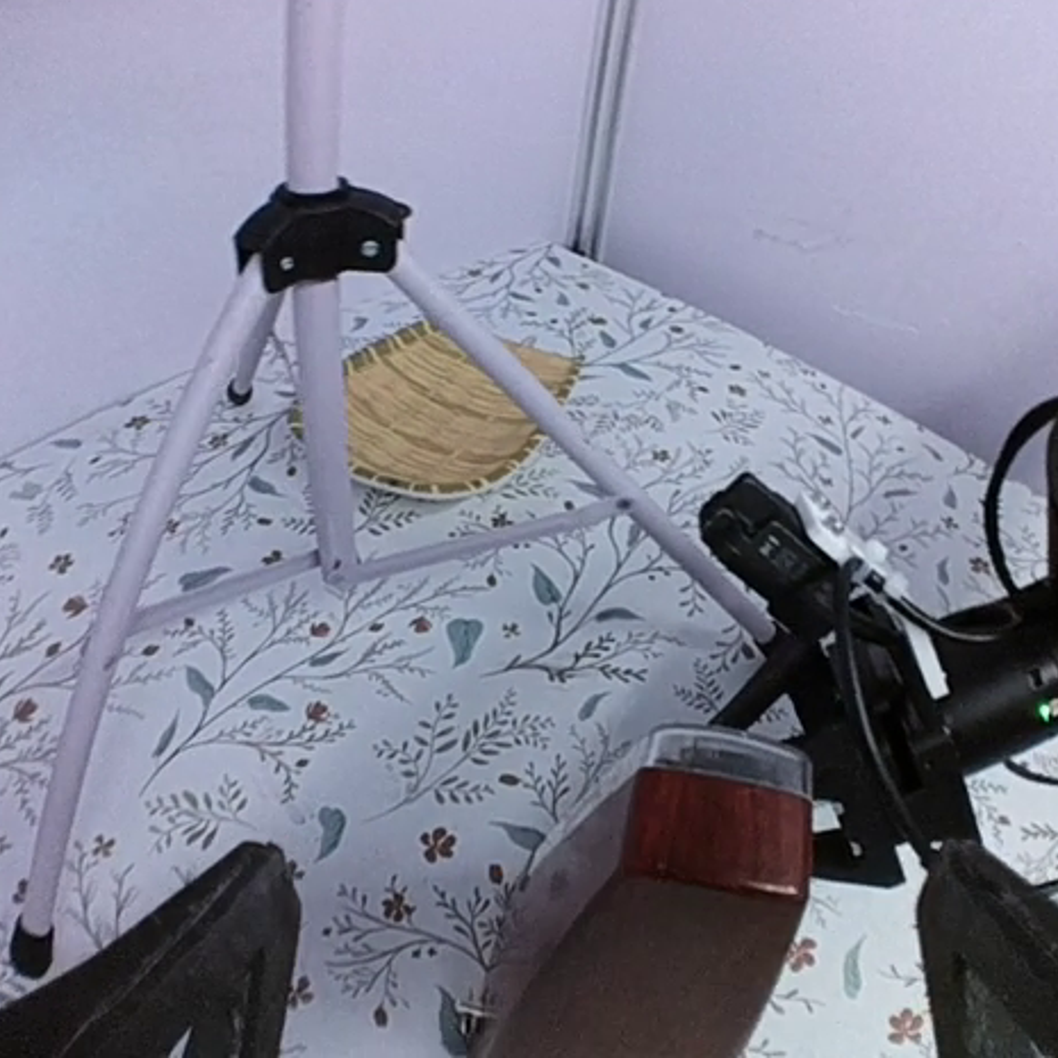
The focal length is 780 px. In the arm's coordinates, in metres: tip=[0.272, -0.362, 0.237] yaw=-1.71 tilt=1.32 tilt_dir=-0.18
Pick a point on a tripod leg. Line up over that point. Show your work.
Tripod leg: pixel (244, 306)
Going straight down, the gripper lands at: (540, 1033)
Gap right in the picture ~ -0.121 m
Gap up in the picture ~ 0.183 m
Picture right, in the arm's axes = (cos(yaw), sin(yaw)) = (cos(-1.71), sin(-1.71)) = (-0.139, -0.990)
Picture up, in the arm's axes = (-sin(yaw), cos(yaw)) = (0.990, -0.139)
Move = gap right * picture right + gap up * picture up = -0.121 * (-0.139, -0.990) + 0.183 * (0.990, -0.139) = (0.198, 0.094) m
Goal = tip + move = (0.272, -0.362) + (0.198, 0.094) = (0.470, -0.268) m
Length of the move = sqrt(0.198**2 + 0.094**2) = 0.219 m
Lined up before moving (within 0.02 m)? 0.219 >= 0.02, so no
